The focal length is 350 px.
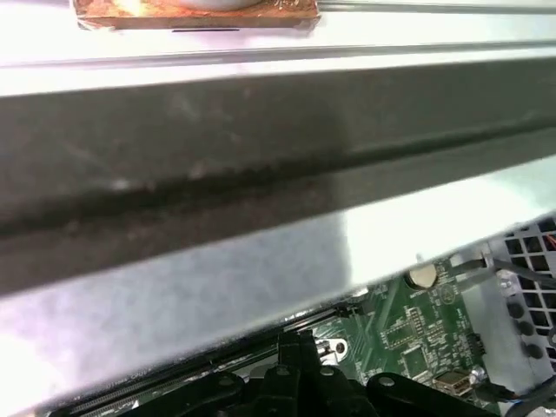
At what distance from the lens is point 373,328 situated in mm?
195

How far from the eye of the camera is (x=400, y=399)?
9.0 centimetres

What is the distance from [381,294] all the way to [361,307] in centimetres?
1.9

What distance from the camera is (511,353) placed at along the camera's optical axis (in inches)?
9.61

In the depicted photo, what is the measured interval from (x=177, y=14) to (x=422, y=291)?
0.225 m

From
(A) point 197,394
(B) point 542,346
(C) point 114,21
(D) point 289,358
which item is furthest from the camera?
(B) point 542,346

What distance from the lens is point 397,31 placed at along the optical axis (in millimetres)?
280

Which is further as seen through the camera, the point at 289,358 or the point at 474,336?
the point at 474,336

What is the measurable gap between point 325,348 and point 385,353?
41mm

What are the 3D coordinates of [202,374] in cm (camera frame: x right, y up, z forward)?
(-3.4, -7.5, 15.8)

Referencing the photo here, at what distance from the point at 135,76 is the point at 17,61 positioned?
0.189 feet

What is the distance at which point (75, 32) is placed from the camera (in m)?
0.191

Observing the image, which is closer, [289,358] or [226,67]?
[289,358]

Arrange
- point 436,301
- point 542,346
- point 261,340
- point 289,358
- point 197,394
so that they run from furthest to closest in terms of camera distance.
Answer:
point 542,346 > point 436,301 > point 261,340 > point 289,358 > point 197,394

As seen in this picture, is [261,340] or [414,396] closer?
[414,396]

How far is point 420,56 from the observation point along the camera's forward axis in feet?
0.923

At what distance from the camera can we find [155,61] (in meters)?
0.205

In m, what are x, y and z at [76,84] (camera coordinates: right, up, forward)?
(-0.110, 0.070, 0.187)

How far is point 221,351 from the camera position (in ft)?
0.536

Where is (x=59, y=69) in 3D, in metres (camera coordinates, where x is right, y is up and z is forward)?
(-0.118, 0.078, 0.185)

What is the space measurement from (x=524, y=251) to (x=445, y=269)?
7.0cm

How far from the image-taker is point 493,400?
207mm

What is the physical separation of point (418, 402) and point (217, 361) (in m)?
0.100
